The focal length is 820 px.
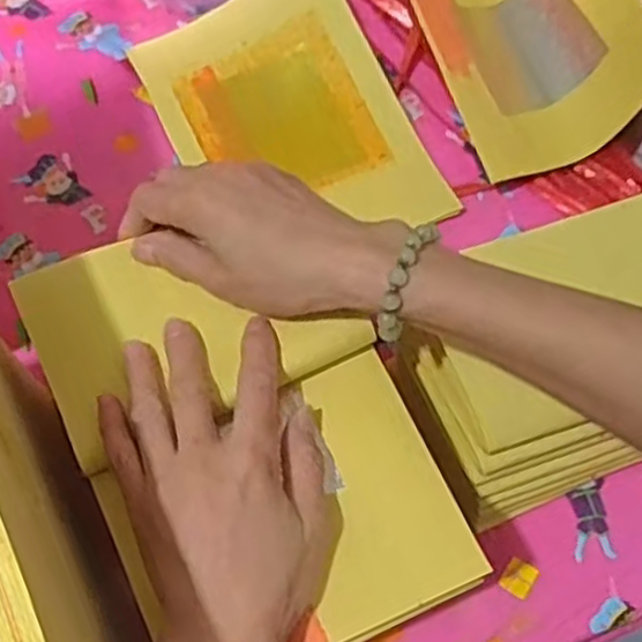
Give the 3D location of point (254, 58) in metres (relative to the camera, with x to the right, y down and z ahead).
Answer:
(-0.051, -0.194, 0.634)

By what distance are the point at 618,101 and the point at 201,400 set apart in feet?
1.213

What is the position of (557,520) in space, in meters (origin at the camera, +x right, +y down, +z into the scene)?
(0.144, 0.123, 0.497)

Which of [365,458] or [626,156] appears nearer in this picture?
[365,458]

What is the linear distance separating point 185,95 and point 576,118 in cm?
28.0

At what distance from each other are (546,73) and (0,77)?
1.322 ft

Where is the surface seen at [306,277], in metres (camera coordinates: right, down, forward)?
(-0.007, -0.019, 0.379)

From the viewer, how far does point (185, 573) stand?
1.106ft

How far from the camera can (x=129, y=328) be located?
1.364 feet

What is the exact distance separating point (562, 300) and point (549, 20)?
0.344 m

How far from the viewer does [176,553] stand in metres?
0.341

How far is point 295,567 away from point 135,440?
0.096 meters

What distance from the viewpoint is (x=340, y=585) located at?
1.224 feet

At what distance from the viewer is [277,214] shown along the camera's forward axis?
0.387 m

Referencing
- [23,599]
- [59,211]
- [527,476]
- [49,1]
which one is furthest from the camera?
[49,1]

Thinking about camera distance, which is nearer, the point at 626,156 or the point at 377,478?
the point at 377,478

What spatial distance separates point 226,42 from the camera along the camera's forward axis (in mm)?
640

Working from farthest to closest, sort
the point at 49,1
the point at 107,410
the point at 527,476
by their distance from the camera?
the point at 49,1
the point at 527,476
the point at 107,410

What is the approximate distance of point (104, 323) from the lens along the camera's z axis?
416 millimetres

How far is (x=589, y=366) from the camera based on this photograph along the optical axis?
348mm

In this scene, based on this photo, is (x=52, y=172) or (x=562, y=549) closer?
(x=562, y=549)

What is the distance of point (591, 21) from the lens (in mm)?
618

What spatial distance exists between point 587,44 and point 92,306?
404mm
